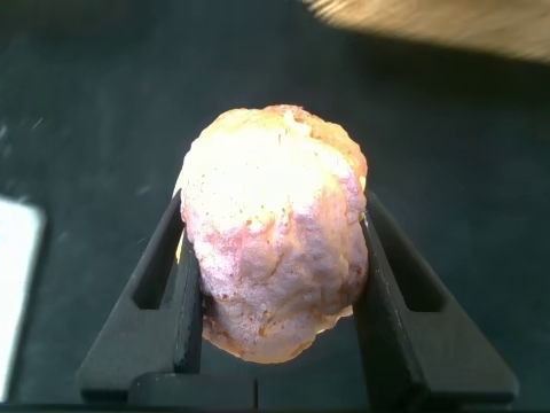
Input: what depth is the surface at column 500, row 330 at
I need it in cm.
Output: Looks like 22.2 cm.
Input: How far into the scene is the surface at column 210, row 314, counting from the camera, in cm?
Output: Looks like 9.5 cm.
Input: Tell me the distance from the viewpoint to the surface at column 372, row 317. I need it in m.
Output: Approximately 0.091 m.
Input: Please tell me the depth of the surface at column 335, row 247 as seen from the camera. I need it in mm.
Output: The depth is 89 mm.
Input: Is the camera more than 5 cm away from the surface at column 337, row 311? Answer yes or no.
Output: Yes.
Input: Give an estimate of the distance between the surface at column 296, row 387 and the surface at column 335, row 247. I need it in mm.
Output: I get 163 mm.
